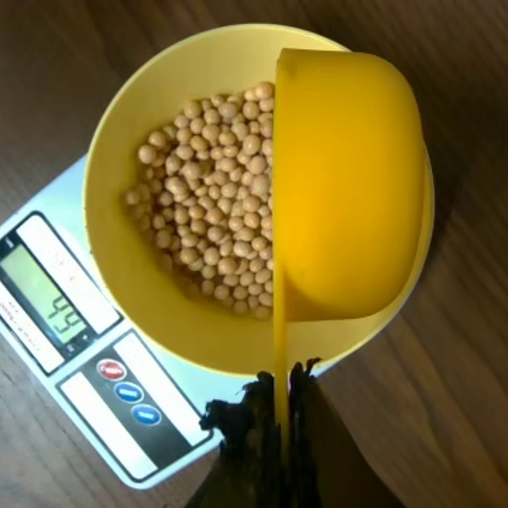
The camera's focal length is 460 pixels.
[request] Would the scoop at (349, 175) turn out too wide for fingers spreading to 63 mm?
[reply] no
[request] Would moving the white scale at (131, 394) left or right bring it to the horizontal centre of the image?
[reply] right
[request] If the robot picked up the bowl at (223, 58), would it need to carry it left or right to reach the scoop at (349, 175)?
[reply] right
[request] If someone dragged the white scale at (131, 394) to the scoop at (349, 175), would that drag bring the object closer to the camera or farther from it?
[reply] closer
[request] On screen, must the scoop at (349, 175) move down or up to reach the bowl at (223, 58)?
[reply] up
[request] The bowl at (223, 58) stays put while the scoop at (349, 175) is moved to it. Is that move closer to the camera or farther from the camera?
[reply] farther
